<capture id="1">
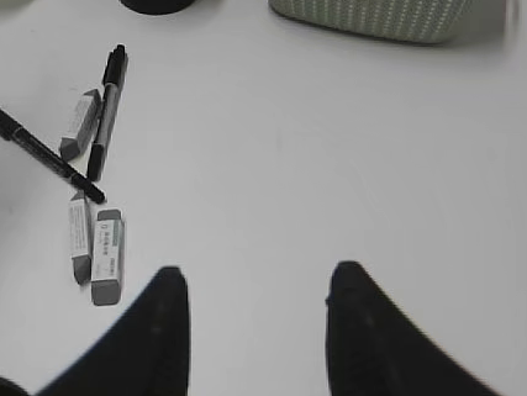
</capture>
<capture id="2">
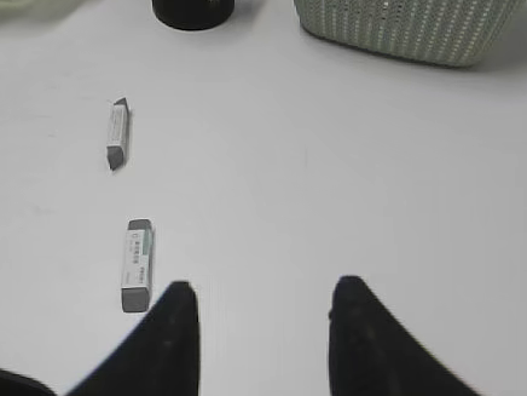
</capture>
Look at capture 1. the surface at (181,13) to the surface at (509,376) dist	37.1 cm
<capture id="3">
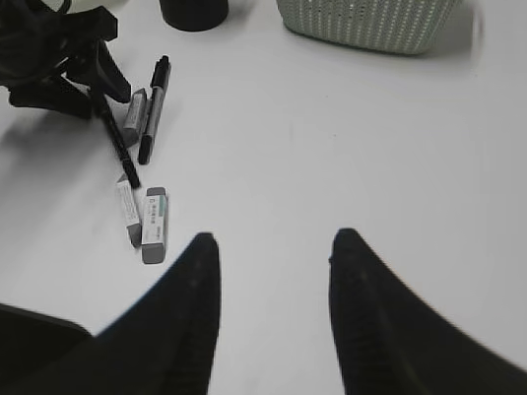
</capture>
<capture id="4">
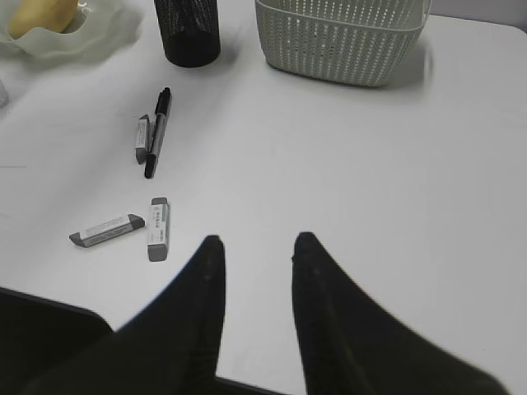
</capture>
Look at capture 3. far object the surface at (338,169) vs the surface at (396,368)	the surface at (338,169)
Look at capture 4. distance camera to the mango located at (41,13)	50.6 cm
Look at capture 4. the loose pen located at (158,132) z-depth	43.6 cm
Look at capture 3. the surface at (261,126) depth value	43.1 cm
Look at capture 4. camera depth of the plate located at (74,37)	51.1 cm
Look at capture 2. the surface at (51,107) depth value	45.9 cm
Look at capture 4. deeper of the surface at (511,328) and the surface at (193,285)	the surface at (511,328)
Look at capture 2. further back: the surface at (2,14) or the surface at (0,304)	the surface at (2,14)
